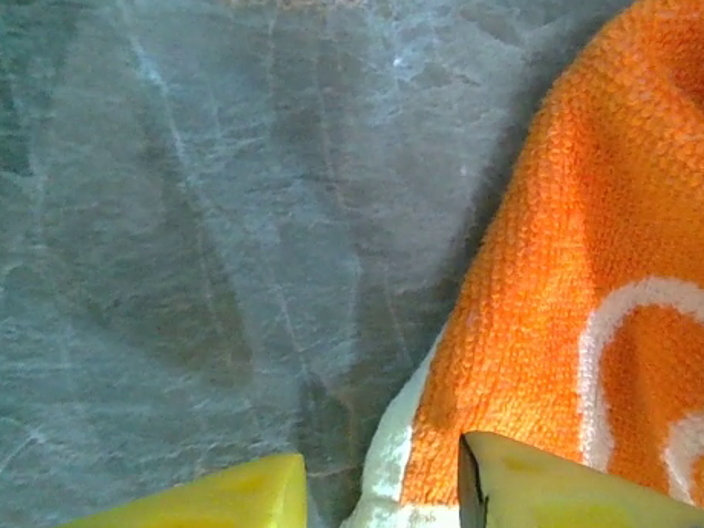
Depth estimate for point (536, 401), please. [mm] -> Roughly 102 mm
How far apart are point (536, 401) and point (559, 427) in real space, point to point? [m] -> Roughly 0.008 m
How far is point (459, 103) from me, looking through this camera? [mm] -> Roughly 95 mm
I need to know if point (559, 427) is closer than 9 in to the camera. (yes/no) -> Yes
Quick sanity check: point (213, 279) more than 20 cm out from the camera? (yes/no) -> No
